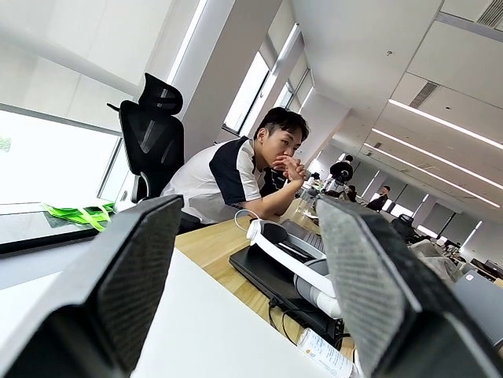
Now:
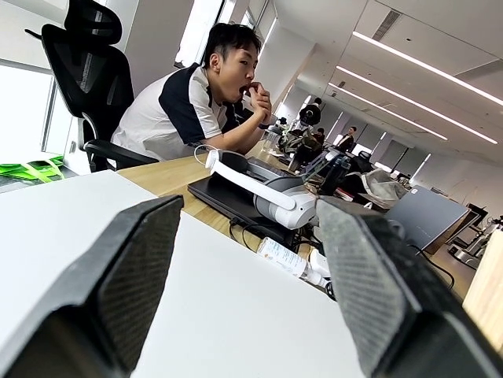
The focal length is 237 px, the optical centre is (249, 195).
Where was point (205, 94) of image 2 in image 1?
[250, 162]
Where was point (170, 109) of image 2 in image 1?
[218, 173]
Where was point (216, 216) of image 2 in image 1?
[255, 293]
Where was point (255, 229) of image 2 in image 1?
[295, 314]
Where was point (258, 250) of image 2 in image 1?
[299, 342]
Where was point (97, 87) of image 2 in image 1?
[155, 148]
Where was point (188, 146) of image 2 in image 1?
[228, 206]
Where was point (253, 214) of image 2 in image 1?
[293, 295]
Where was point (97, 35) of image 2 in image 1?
[161, 108]
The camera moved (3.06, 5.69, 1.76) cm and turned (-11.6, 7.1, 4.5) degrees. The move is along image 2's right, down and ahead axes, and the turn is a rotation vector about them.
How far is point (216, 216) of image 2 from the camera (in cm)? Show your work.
Same point in image 1: (255, 293)
Lens distortion: small
With the camera's turn undone = (255, 293) rotated by (11.6, -7.1, -4.5) degrees = (231, 241)
Shift in y = 241 - 216 = 25 px
Pixels from centre = 241 - 195 = 46 px
Depth = (focal length · move down - pixels from centre · move ahead) / shift = (237 · 5.69 - 46 · 1.76) / 25 = (1348.53 - 80.96) / 25 = 1267.57 / 25 = 50.7 cm
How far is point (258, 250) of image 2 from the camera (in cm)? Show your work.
Same point in image 1: (299, 342)
Lens distortion: small
With the camera's turn undone = (299, 342) rotated by (11.6, -7.1, -4.5) degrees = (274, 278)
Shift in y = 278 - 250 = 28 px
Pixels from centre = 278 - 195 = 83 px
Depth = (focal length · move down - pixels from centre · move ahead) / shift = (237 · 5.69 - 83 · 1.76) / 28 = (1348.53 - 146.08) / 28 = 1202.45 / 28 = 42.9 cm
